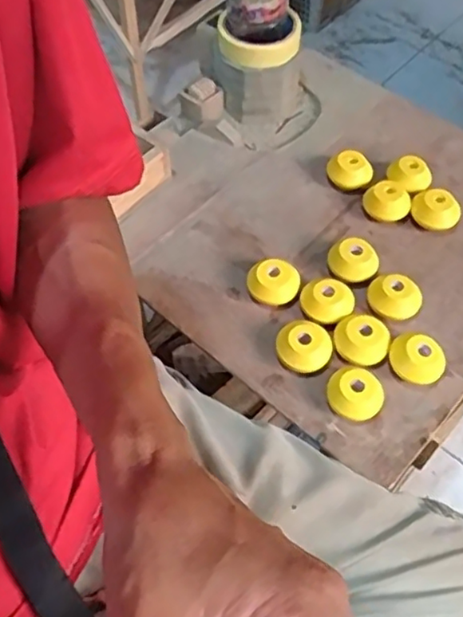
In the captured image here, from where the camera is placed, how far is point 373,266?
1.967ft

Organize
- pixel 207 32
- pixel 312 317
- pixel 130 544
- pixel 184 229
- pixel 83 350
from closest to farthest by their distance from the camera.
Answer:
pixel 130 544, pixel 83 350, pixel 312 317, pixel 184 229, pixel 207 32

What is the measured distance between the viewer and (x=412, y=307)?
569mm

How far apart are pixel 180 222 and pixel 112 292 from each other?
383 mm

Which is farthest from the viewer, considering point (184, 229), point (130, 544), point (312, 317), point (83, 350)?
point (184, 229)

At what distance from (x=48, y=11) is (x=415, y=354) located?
39.6 centimetres

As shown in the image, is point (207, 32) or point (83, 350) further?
point (207, 32)

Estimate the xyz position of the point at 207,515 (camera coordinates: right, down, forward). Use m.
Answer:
(-0.008, 0.067, 0.196)

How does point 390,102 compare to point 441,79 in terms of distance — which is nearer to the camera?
point 390,102

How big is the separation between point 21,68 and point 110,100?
48 millimetres

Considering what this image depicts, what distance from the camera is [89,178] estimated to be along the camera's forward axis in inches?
12.57

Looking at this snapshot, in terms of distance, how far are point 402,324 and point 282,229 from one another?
0.164 metres

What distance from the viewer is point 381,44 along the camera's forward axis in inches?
68.75

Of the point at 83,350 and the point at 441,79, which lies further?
the point at 441,79

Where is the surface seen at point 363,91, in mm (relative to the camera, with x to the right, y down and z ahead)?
(168, -275, 792)

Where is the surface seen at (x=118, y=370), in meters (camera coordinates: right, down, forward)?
(-0.045, 0.025, 0.244)

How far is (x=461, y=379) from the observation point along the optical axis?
55.5 cm

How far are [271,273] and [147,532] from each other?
41.9 centimetres

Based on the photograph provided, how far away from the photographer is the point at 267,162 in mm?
715

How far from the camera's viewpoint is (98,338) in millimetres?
262

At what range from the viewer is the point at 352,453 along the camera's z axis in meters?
0.516

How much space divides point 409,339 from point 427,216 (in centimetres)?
16.5

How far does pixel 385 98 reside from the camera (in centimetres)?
78.3
